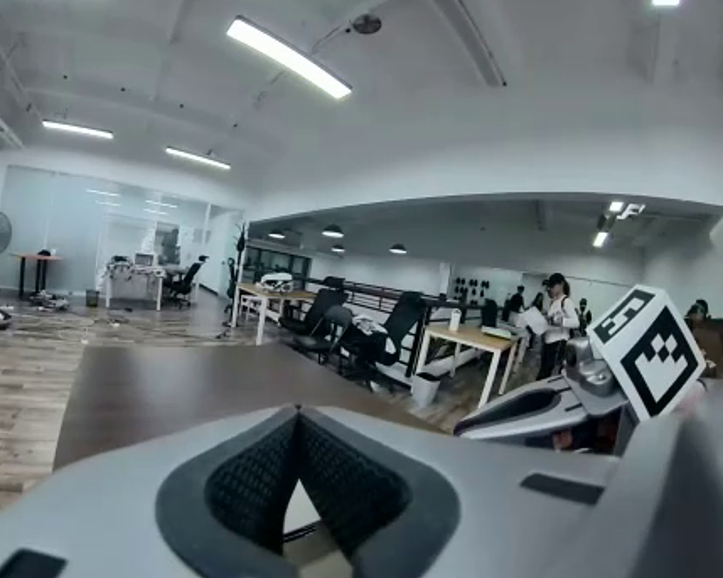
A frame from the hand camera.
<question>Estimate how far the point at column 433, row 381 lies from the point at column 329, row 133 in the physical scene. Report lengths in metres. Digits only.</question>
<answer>3.75</answer>
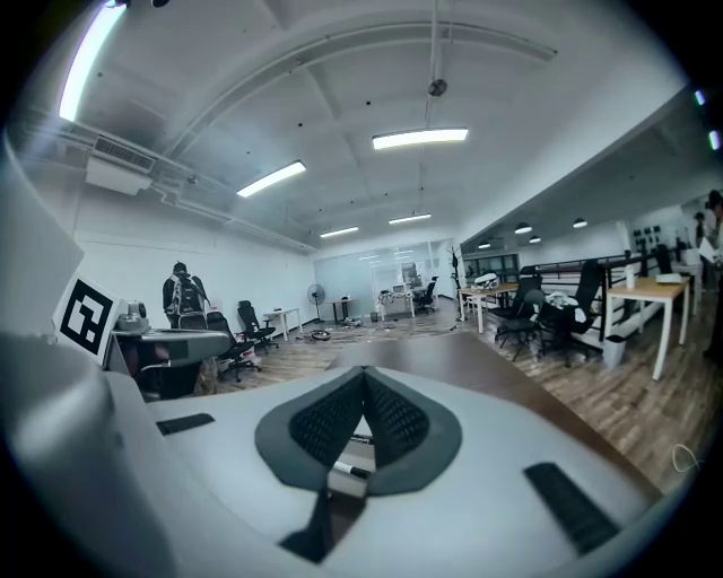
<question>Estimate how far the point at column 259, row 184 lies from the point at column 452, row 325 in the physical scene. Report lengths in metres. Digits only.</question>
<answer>4.25</answer>
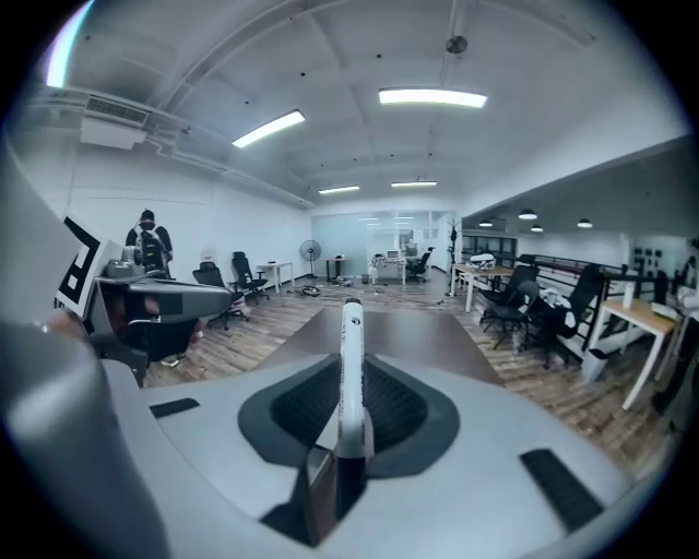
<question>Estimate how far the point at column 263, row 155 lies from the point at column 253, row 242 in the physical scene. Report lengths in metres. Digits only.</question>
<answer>2.13</answer>
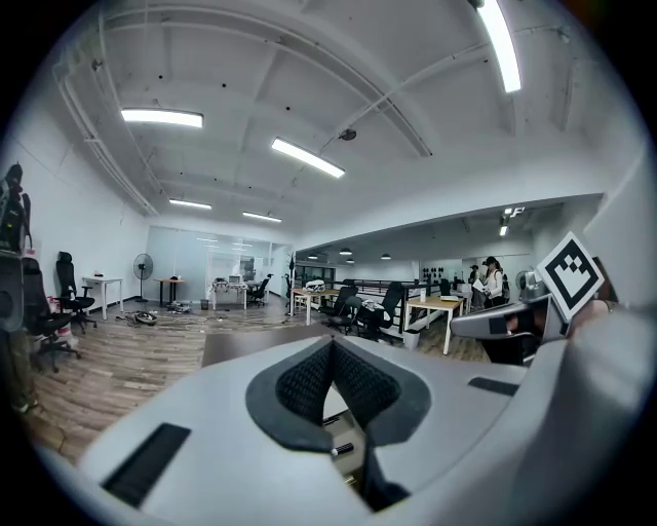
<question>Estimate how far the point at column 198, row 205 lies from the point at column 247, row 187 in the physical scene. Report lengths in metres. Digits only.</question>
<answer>1.47</answer>
